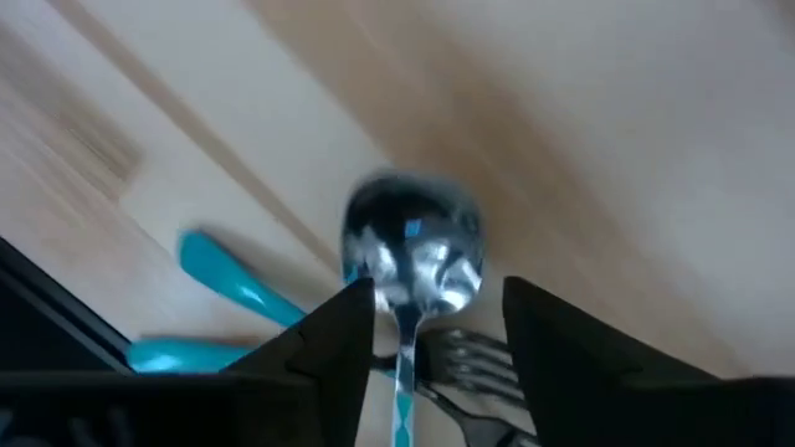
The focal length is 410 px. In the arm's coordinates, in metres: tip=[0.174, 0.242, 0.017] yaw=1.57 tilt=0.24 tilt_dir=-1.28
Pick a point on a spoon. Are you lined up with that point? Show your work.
Spoon: pixel (414, 253)
Going straight down, the gripper lands at: (445, 283)
Error right in the image ≈ -0.009 m
Error up in the image ≈ 0.009 m
Image right, in the arm's axes = (cos(yaw), sin(yaw)) = (cos(1.57), sin(1.57)) = (0.001, 1.000)
Image up, in the arm's axes = (-sin(yaw), cos(yaw)) = (-1.000, 0.001)
Move = error right × image right + error up × image up = -0.009 × (0.001, 1.000) + 0.009 × (-1.000, 0.001) = (-0.009, -0.009) m
Target = tip + move = (0.174, 0.242) + (-0.009, -0.009) = (0.165, 0.233) m
Distance to move = √((-0.009)² + (-0.009)²) = 0.013 m
Lined up (within 0.02 m)? 0.013 < 0.02, so yes
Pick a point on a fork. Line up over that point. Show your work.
Fork: pixel (462, 360)
Going straight down, the gripper lands at: (445, 283)
Error right in the image ≈ 0.006 m
Error up in the image ≈ -0.039 m
Image right, in the arm's axes = (cos(yaw), sin(yaw)) = (cos(1.57), sin(1.57)) = (0.001, 1.000)
Image up, in the arm's axes = (-sin(yaw), cos(yaw)) = (-1.000, 0.001)
Move = error right × image right + error up × image up = 0.006 × (0.001, 1.000) + (-0.039) × (-1.000, 0.001) = (0.039, 0.006) m
Target = tip + move = (0.174, 0.242) + (0.039, 0.006) = (0.213, 0.248) m
Distance to move = √(0.039² + 0.006²) = 0.039 m
Lined up to begin with (within 0.02 m)? 0.039 ≥ 0.02, so no
